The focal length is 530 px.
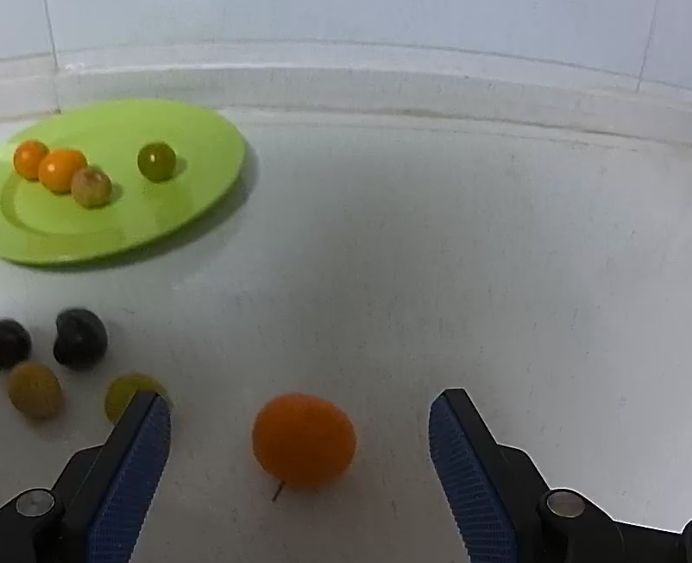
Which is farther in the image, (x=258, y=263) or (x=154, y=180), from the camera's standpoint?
(x=154, y=180)

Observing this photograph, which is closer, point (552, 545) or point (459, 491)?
point (552, 545)

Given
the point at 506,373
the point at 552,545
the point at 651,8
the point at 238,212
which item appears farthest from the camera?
the point at 651,8

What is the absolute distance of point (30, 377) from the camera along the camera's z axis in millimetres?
204

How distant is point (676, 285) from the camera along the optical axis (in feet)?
1.048

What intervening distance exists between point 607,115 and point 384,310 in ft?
1.168

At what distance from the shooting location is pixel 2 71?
1.359 ft

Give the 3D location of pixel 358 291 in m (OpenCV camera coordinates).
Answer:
(0.007, 0.006, 0.295)

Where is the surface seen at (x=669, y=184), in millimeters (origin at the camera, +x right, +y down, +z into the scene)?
(304, -85, 424)

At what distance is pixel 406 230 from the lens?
34.0 centimetres

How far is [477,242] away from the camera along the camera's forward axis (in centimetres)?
33.6

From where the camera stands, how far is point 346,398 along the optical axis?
0.241 metres

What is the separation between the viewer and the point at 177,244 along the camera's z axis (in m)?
0.312

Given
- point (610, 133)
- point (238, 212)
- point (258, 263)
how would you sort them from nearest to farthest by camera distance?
point (258, 263) → point (238, 212) → point (610, 133)

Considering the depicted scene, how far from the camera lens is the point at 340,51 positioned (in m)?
0.438

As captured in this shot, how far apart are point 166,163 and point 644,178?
1.336ft

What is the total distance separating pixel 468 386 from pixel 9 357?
226 millimetres

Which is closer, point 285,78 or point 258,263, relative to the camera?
point 258,263

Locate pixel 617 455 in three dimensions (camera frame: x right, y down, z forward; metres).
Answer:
(0.131, 0.084, 0.222)

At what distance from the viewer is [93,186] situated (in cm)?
31.3

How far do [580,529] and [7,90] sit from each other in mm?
550

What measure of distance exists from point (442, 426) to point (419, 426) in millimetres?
128

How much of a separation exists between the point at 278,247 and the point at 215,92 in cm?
20.9
